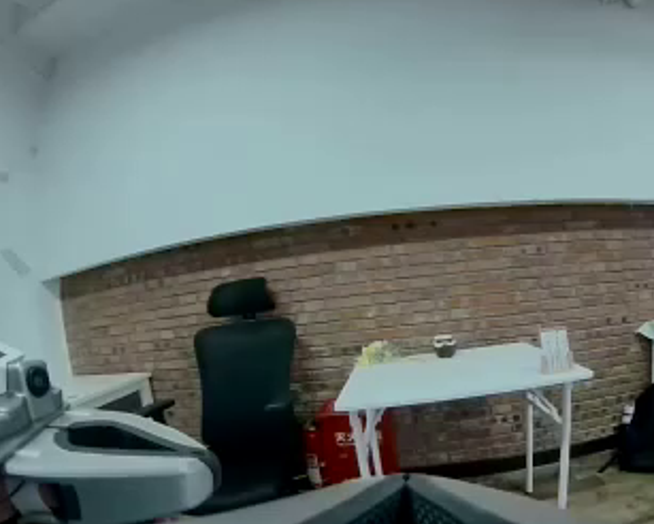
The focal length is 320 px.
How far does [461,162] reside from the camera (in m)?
1.402

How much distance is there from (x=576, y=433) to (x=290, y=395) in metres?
1.544

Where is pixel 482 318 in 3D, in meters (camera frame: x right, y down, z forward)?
(0.754, 0.264, 1.433)

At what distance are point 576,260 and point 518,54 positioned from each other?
1139 millimetres

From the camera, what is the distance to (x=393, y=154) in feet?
4.849

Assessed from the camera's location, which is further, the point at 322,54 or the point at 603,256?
the point at 322,54

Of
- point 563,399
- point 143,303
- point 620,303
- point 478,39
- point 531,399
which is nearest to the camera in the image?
point 563,399

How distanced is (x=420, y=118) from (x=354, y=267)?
0.786 metres

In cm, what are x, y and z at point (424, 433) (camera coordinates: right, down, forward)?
(47.5, 87.9, 144.6)

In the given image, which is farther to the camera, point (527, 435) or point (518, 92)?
point (518, 92)

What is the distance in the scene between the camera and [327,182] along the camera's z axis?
1537 mm

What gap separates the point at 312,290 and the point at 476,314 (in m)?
0.831

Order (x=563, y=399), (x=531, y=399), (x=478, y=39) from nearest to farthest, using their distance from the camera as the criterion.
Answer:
(x=563, y=399) < (x=531, y=399) < (x=478, y=39)

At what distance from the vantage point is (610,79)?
4.122ft

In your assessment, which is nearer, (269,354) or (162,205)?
(269,354)

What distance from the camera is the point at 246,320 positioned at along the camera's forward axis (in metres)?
1.633

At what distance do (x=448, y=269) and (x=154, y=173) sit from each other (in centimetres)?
164.8

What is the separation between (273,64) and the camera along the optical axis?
1665mm

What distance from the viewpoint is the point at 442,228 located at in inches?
59.94

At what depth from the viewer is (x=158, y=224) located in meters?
1.746

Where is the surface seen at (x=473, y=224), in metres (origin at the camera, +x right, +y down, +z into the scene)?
(0.709, -0.203, 1.486)

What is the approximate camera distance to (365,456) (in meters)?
0.947

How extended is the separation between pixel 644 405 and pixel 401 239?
5.328 ft
